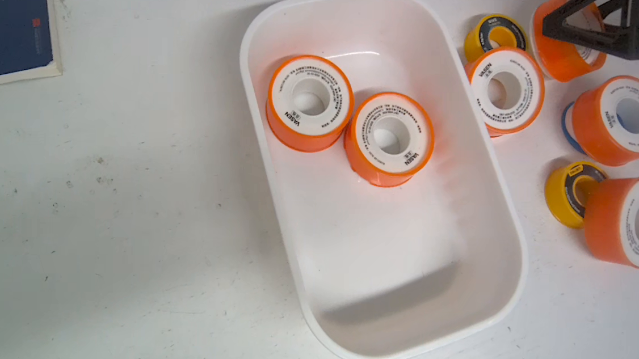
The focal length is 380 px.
Let's figure out how wide the orange sealing tape spool @ (310, 98) is.
6.8 cm.
